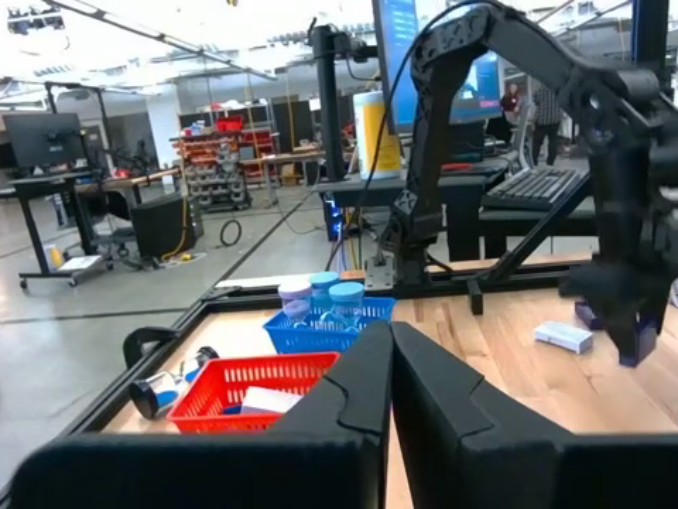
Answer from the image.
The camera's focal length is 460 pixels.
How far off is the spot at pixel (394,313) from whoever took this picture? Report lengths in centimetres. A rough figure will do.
I'd estimate 67 cm.

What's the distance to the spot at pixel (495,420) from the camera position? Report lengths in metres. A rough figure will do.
About 0.06 m from the camera.

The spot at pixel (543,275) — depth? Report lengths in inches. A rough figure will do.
That's 28 in.

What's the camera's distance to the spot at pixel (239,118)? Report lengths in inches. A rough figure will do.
Estimated at 165 in.

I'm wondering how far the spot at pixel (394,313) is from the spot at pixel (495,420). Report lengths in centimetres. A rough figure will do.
It comes to 61 cm.

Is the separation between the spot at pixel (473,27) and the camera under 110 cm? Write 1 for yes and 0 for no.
1

